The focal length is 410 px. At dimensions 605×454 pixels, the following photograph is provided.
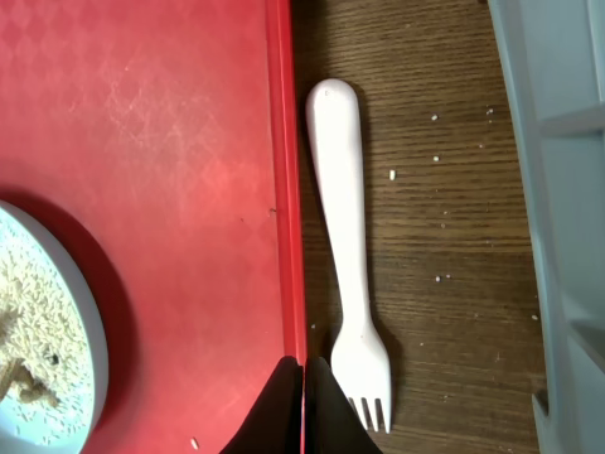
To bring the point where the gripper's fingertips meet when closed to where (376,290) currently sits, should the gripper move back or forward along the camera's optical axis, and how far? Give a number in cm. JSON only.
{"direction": "forward", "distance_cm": 8.0}

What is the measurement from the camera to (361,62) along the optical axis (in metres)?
0.160

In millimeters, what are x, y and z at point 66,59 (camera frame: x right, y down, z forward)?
(-119, -84, 203)

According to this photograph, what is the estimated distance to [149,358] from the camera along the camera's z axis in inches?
8.63

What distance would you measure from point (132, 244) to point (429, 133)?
15.2 cm

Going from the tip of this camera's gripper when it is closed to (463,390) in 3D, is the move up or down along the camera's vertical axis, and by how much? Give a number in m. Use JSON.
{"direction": "down", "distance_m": 0.034}

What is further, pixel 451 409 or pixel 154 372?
pixel 154 372

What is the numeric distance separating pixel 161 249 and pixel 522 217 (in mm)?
162

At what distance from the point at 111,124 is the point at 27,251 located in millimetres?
93

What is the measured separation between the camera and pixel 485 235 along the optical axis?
0.516 feet

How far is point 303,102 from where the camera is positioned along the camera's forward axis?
17.0 centimetres

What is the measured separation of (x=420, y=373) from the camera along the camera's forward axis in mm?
176

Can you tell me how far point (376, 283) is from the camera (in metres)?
0.174

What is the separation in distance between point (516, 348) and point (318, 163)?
108mm

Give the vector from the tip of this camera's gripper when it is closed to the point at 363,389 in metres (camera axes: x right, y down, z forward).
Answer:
(0.027, 0.036, 0.083)

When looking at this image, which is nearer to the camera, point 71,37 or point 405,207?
point 405,207

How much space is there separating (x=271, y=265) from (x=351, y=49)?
9.7 cm

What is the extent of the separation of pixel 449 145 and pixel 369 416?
0.123m

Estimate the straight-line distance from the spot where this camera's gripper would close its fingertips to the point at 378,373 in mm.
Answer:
90

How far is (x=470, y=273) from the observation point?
0.162 meters

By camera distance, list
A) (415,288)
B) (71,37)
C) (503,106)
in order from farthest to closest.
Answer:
(71,37) > (415,288) > (503,106)

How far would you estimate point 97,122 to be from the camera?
20.4 cm

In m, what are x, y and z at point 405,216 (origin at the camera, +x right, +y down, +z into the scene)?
(0.041, -0.004, 0.166)

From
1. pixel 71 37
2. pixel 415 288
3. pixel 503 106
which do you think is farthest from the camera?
pixel 71 37

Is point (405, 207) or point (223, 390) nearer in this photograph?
point (405, 207)

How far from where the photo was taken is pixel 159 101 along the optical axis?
190mm

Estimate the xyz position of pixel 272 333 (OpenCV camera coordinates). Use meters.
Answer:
(-0.014, 0.050, 0.192)
